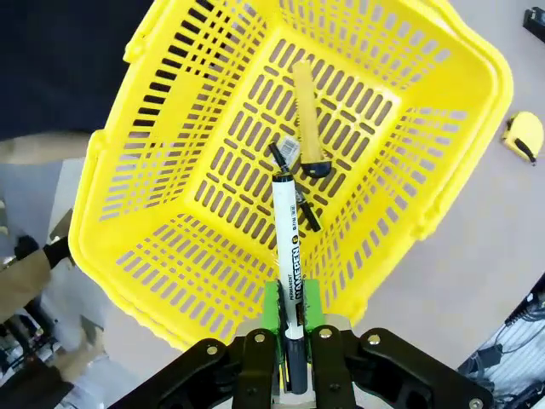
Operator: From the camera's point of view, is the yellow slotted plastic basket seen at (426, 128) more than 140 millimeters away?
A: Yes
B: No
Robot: A
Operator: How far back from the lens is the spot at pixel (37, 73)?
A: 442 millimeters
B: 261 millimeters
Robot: B
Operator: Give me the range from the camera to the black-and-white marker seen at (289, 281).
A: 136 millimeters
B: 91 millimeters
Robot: A
